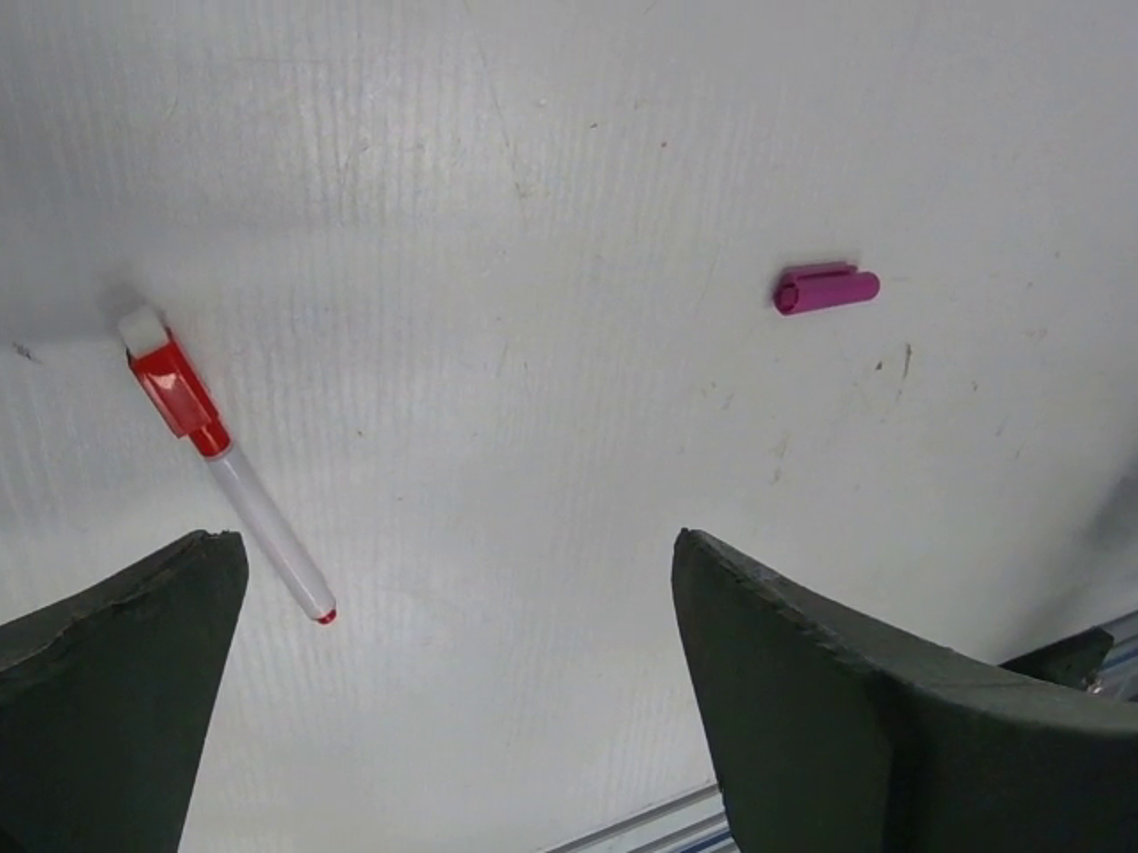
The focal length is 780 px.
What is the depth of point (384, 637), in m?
0.267
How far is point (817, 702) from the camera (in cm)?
8.5
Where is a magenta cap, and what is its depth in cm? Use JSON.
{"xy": [818, 285], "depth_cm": 26.6}
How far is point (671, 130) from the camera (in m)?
0.225
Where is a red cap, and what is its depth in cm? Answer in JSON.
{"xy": [164, 372], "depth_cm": 18.6}
